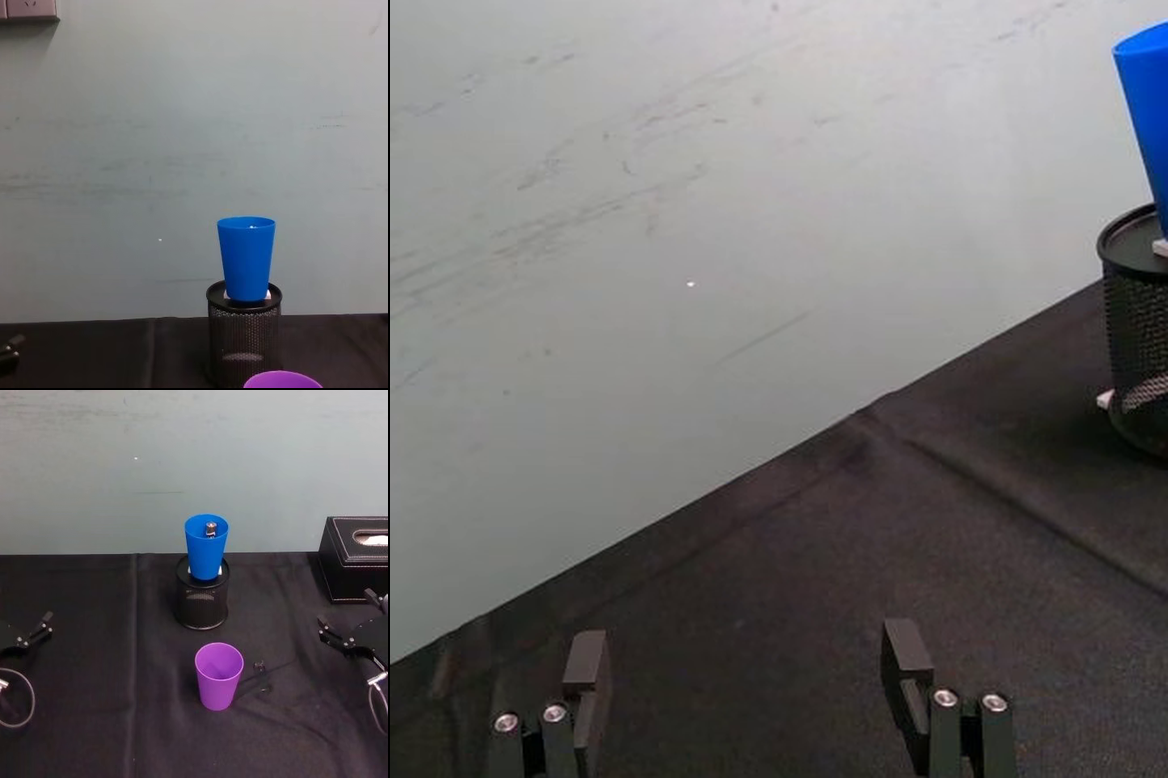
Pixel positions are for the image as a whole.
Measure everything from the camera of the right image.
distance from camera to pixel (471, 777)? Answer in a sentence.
The camera is separated from pixel (471, 777) by 12.0 inches.
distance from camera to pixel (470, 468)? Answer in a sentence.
The camera is separated from pixel (470, 468) by 26.2 inches.
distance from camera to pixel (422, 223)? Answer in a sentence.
The camera is separated from pixel (422, 223) by 23.0 inches.
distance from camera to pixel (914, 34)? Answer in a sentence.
The camera is separated from pixel (914, 34) by 28.3 inches.
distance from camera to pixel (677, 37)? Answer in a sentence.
The camera is separated from pixel (677, 37) by 24.6 inches.
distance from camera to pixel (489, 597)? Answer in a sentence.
The camera is separated from pixel (489, 597) by 28.2 inches.
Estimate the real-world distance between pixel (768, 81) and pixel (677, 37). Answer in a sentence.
The 3D distance between pixel (768, 81) and pixel (677, 37) comes to 3.8 inches.
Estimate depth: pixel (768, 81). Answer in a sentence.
The distance from the camera to pixel (768, 81) is 26.4 inches.
